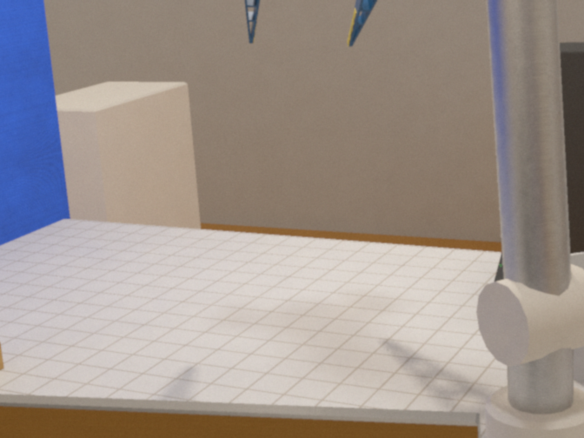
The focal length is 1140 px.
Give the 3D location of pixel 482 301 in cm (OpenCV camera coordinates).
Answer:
(13.9, 6.0, 82.9)

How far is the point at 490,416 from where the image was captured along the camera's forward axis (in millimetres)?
835

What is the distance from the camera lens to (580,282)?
2.667ft

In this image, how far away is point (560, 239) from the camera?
2.610 ft

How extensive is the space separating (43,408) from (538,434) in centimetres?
46.2

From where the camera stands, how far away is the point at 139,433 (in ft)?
1.432

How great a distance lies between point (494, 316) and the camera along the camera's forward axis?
81.9 cm

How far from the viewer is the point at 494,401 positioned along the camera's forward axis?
0.848m

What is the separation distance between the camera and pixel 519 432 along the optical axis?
81.3 centimetres

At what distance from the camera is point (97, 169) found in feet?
6.769

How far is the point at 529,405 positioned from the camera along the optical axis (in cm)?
82.3

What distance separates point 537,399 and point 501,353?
1.65 inches

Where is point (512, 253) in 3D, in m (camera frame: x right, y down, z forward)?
(0.155, 0.024, 0.803)

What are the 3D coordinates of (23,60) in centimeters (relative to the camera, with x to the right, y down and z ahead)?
(-35.5, -21.0, 151.1)
